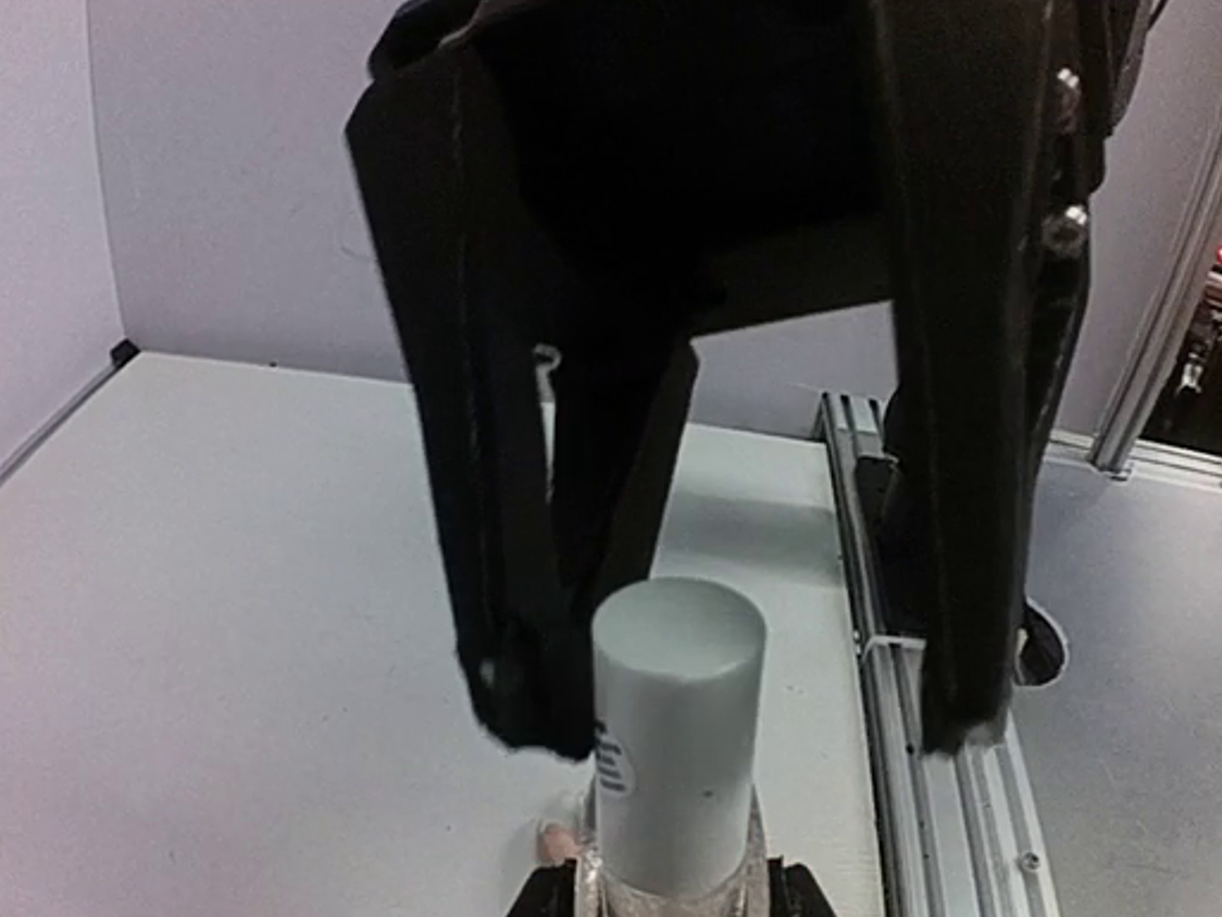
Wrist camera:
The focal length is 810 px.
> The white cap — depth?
~0.067 metres
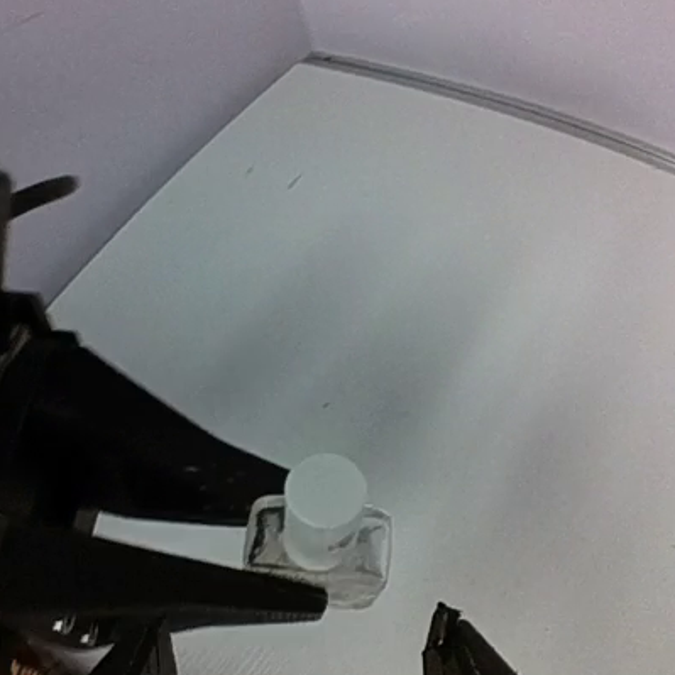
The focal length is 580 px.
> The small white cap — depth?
~0.109 metres
